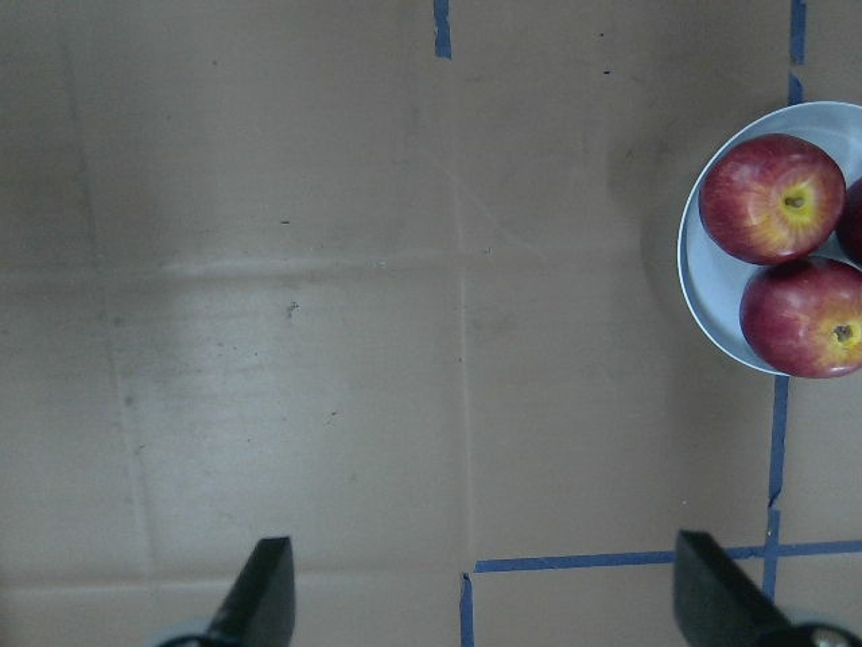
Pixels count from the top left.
1. What move in the plane at right angles to the fingers makes the tool tip face the plate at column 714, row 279 head-on? Measure in cm. A rough figure will do.
18 to the right, 6 up
2. how far till the fingertips are even with the apple at column 773, row 194
Measure in cm. A rough figure will do.
22
3. At what distance from the camera does the plate appear? Measure in cm. A rough figure will do.
43
4. In the image, to point at the apple at column 773, row 194, up or down for the end effector?
up
